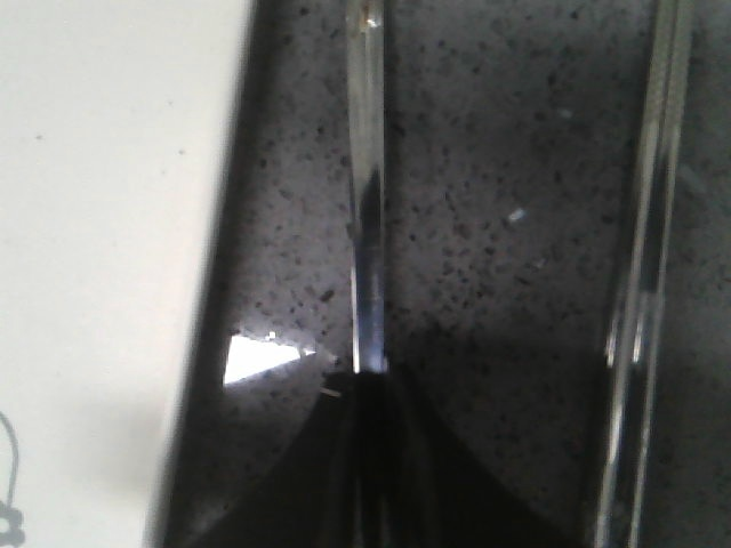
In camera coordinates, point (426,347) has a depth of 126 millimeters.
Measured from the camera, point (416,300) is 126 millimeters away.
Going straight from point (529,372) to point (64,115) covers 119 millimeters.
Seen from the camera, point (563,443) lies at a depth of 125 millimeters.
